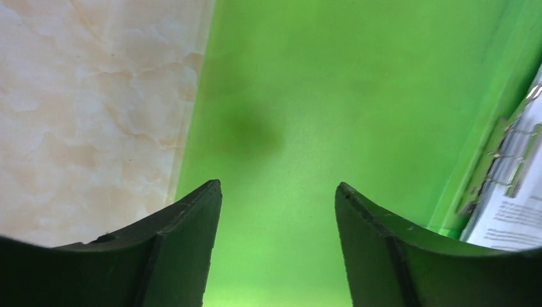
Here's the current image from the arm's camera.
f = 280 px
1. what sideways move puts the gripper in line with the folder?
The lateral offset of the folder from the gripper fingertips is 2.3cm right.
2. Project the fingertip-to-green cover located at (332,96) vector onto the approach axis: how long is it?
In the gripper's forward direction, the gap from the tips to the green cover measures 8.0cm.
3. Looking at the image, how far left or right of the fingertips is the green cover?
The TCP must translate sideways to align with the green cover, by 4.1cm right.
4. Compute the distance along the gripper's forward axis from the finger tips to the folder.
In the gripper's forward direction, the gap from the tips to the folder measures 5.9cm.
